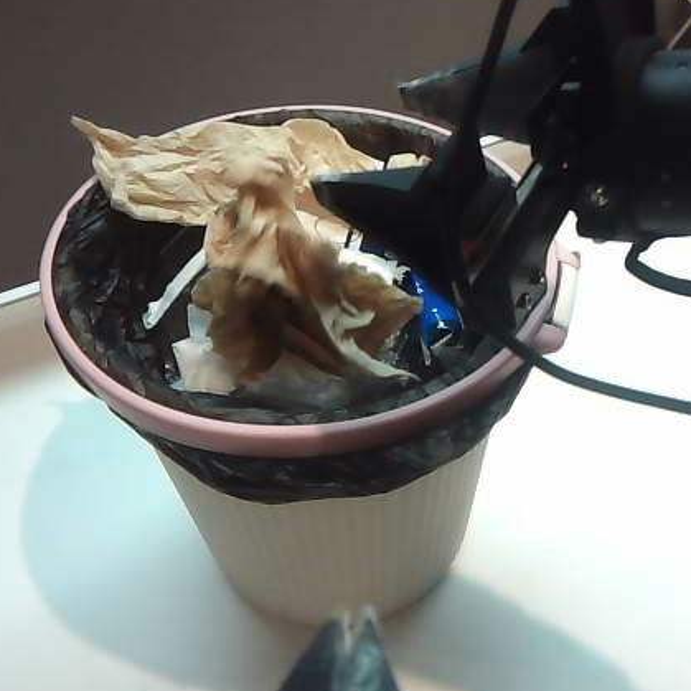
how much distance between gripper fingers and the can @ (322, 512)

Roughly 277mm

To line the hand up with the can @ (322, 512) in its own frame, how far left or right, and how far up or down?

43mm left, then 168mm down

